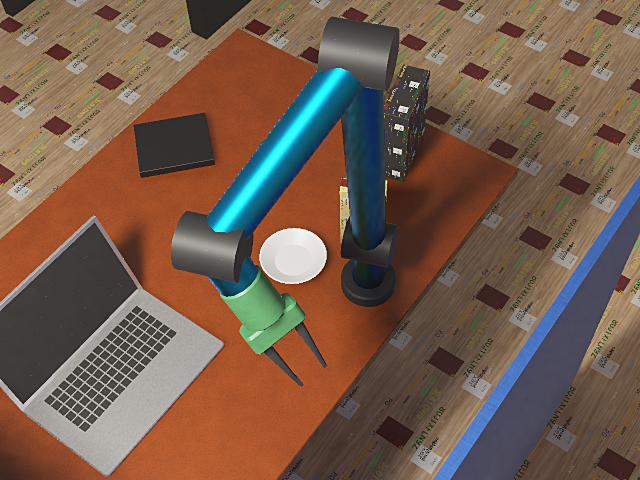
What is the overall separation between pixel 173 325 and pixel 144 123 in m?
0.562

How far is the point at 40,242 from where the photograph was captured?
198.9 centimetres

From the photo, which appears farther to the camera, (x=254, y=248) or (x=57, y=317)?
(x=254, y=248)

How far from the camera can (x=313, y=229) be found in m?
1.989

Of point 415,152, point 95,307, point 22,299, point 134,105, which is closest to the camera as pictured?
point 22,299

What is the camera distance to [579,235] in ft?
9.560

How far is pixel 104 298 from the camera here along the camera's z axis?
182.9cm

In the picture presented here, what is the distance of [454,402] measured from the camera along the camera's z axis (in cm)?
259.0

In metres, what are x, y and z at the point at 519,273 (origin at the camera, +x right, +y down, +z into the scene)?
(0.625, 0.105, 2.836)

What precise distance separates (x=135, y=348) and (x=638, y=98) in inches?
86.99

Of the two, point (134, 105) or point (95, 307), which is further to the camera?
point (134, 105)

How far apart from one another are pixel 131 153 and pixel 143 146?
38 mm

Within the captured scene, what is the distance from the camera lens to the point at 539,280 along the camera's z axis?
2.819m

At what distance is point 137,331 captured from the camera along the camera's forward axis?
6.028 feet

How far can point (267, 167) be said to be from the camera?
4.080ft

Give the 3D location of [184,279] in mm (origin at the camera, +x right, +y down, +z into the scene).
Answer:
(-288, 84, 1923)

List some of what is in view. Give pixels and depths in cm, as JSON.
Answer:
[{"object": "box", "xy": [405, 120], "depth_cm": 189.4}]

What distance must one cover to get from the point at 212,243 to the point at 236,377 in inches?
23.36
